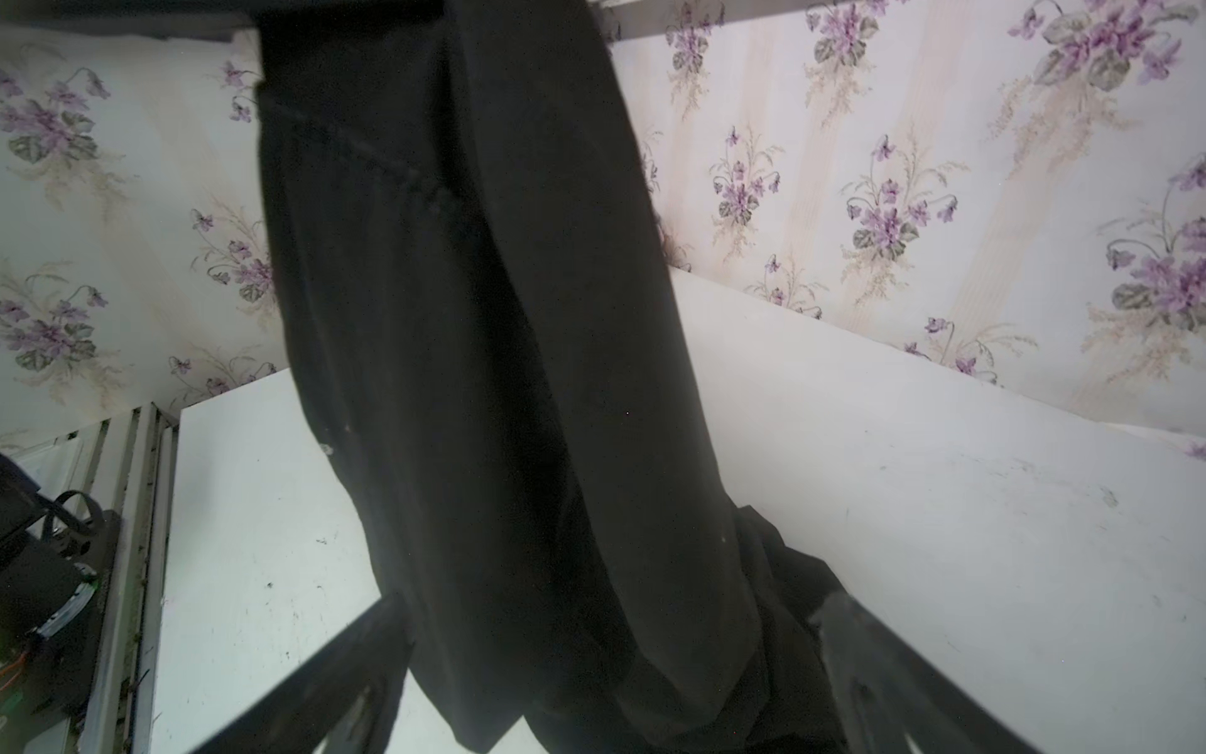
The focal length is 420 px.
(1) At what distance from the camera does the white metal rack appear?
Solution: 47.4 centimetres
